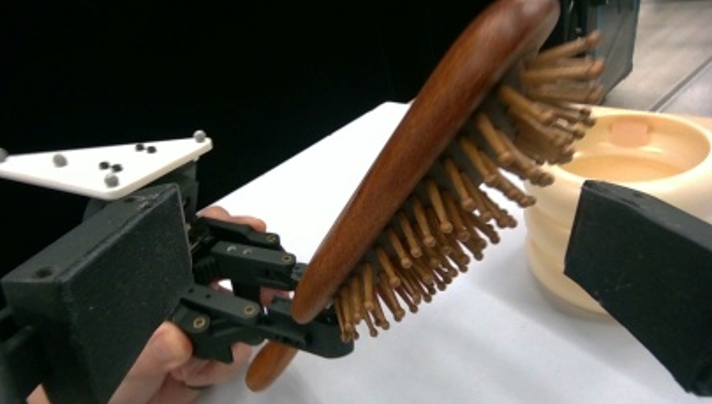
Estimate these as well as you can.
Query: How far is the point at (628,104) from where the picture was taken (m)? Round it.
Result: 1.75 meters
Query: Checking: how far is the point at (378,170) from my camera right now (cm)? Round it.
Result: 11 centimeters
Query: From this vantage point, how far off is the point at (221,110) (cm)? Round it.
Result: 114 centimeters
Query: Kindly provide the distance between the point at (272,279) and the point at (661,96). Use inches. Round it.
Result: 84 inches
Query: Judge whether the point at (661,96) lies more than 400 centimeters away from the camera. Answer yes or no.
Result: no
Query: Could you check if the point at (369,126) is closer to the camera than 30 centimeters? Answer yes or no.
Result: no
